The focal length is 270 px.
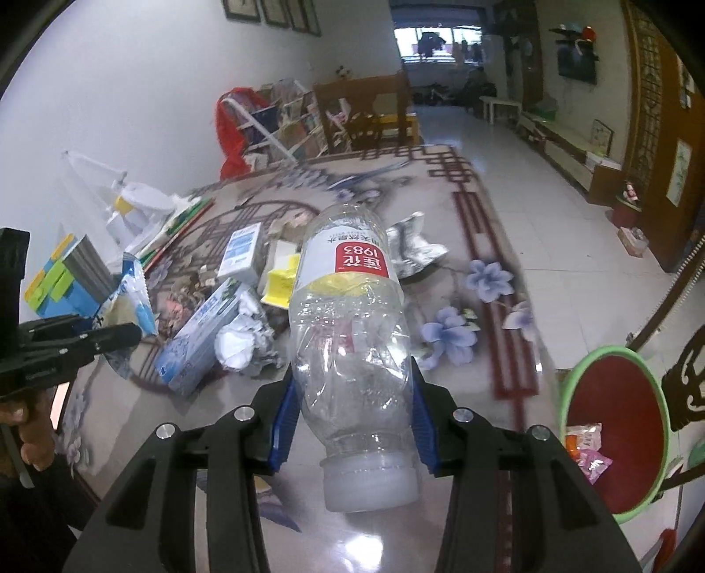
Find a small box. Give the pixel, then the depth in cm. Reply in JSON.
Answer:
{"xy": [240, 255], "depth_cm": 34.0}

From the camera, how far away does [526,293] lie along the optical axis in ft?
0.851

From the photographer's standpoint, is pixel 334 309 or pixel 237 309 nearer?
pixel 334 309

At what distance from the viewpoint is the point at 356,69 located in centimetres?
256.5

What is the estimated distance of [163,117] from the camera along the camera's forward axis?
620 mm

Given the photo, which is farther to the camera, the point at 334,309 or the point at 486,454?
the point at 334,309

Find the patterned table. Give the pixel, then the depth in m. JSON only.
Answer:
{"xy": [484, 352], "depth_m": 0.224}

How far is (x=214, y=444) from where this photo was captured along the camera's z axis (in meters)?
0.061

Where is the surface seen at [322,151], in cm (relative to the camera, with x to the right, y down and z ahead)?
(-18.0, -86.1, 144.1)

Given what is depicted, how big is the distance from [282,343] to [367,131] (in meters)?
1.107

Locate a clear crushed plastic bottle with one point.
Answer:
(347, 334)

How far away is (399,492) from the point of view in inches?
2.98

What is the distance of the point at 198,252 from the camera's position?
1.509 feet

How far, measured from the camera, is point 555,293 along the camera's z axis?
1.092m

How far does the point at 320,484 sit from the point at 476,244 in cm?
32.1

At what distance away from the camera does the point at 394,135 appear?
1.726m

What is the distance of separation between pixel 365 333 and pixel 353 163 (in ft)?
1.954

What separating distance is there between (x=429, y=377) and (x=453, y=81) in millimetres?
5513

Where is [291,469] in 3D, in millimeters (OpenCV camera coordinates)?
(-51, 142, 187)

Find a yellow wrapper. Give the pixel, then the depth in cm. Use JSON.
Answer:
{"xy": [279, 282], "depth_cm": 27.8}

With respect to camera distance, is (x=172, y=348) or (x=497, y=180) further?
(x=497, y=180)
